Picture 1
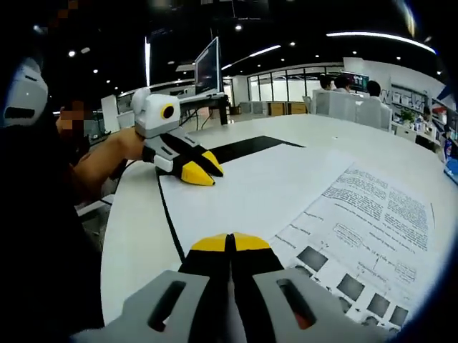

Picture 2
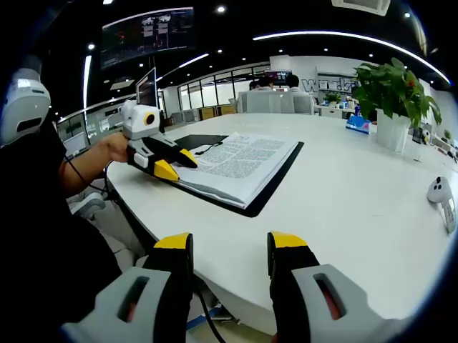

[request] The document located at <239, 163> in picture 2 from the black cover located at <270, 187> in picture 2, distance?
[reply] The 3D distance between the document located at <239, 163> in picture 2 and the black cover located at <270, 187> in picture 2 comes to 8.6 centimeters.
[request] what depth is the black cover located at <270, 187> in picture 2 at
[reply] The black cover located at <270, 187> in picture 2 appears at a camera distance of 22.0 centimeters.
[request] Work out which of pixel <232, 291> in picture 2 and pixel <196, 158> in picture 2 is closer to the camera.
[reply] Weighing pixel <232, 291> in picture 2 against pixel <196, 158> in picture 2 for camera distance, the nearer is pixel <232, 291> in picture 2.
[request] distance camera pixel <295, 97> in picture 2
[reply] Pixel <295, 97> in picture 2 has a depth from the camera of 182.7 centimeters.
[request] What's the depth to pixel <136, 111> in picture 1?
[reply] The distance between the camera and pixel <136, 111> in picture 1 comes out to 19.4 centimeters.
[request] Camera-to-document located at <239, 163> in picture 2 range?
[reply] The depth at the document located at <239, 163> in picture 2 is 28.3 centimeters.
